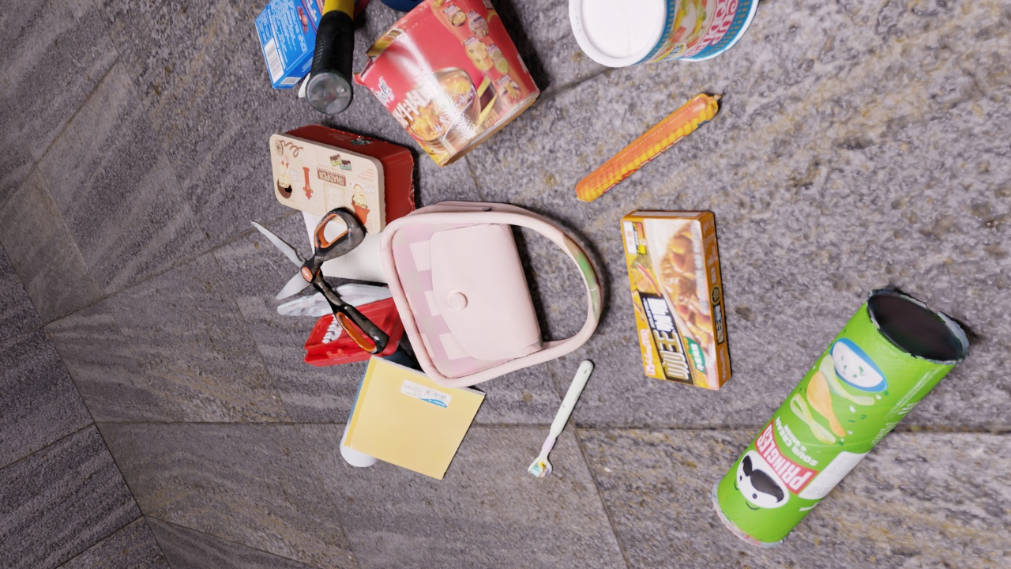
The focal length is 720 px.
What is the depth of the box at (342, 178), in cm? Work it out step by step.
Edges: (270, 161), (414, 195)
Real size across the line of sight ≈ 16.6 cm
Size in pixels = √((414 − 270)² + (195 − 161)²) = 148 px
Distance from the camera = focal length × real size / size in pixels = 720 × 16.6 / 148 = 80.8 cm
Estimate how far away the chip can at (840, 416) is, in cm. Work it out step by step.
Edges: (934, 311), (722, 522)
Real size across the line of sight ≈ 22.8 cm
Size in pixels = √((934 − 722)² + (522 − 311)²) = 299 px
Distance from the camera = focal length × real size / size in pixels = 720 × 22.8 / 299 = 54.9 cm
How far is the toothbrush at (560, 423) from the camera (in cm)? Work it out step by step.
Edges: (593, 363), (536, 477)
Real size across the line of sight ≈ 13.9 cm
Size in pixels = √((593 − 536)² + (477 − 363)²) = 127 px
Distance from the camera = focal length × real size / size in pixels = 720 × 13.9 / 127 = 78.8 cm
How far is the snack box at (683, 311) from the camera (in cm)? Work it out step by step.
Edges: (666, 211), (688, 384)
Real size across the line of sight ≈ 15.0 cm
Size in pixels = √((688 − 666)² + (384 − 211)²) = 174 px
Distance from the camera = focal length × real size / size in pixels = 720 × 15.0 / 174 = 62.1 cm
